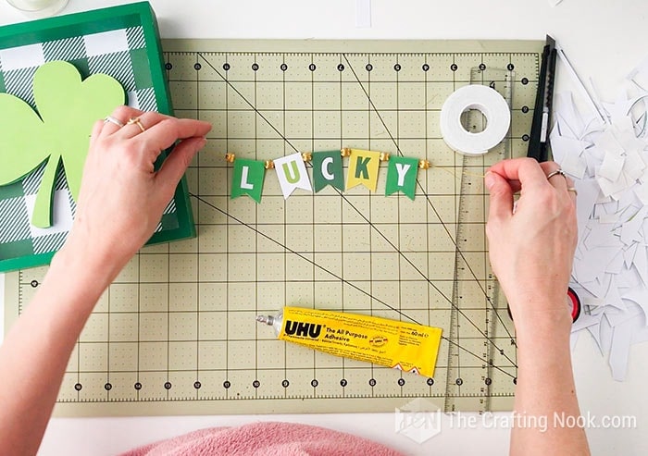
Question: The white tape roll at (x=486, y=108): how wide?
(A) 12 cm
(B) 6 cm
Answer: B

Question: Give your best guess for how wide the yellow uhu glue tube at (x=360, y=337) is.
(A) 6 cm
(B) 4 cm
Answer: B

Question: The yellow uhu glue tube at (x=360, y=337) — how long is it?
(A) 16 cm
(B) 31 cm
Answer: A

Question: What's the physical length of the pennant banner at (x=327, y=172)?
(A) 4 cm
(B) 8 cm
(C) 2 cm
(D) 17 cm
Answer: D

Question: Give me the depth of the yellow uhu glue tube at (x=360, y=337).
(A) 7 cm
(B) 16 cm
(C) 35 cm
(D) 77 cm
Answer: D

